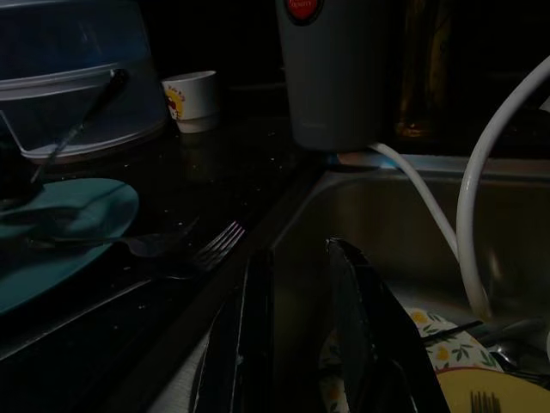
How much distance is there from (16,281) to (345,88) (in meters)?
0.323

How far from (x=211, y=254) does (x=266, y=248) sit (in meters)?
0.065

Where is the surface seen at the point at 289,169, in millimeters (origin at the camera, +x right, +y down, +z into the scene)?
(16, -32, 366)

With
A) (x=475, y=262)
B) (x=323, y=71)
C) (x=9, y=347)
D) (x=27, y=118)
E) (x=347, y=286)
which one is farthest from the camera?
(x=27, y=118)

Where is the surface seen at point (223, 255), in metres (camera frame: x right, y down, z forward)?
(-0.036, 0.040, 0.245)

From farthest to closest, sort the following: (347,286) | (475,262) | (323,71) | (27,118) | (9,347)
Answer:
(27,118), (323,71), (475,262), (9,347), (347,286)

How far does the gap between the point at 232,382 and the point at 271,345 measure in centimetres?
1.1

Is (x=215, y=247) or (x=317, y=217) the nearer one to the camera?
(x=215, y=247)

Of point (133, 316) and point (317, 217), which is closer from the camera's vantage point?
point (133, 316)

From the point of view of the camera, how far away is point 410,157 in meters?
0.384

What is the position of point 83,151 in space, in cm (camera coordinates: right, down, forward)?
(-27.4, -7.0, 49.3)

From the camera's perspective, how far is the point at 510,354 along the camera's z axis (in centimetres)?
37.4

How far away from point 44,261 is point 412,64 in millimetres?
380

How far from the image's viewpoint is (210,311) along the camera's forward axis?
0.232 metres

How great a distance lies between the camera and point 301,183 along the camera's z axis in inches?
14.57

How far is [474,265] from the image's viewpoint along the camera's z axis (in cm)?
24.3

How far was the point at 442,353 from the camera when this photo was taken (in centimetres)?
37.3

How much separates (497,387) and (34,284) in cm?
37.8

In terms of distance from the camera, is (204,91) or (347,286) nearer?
(347,286)

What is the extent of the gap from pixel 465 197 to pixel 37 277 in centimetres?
29.9

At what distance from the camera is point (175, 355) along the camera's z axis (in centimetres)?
20.4

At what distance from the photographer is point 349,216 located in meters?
0.387

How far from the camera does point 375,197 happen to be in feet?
1.256
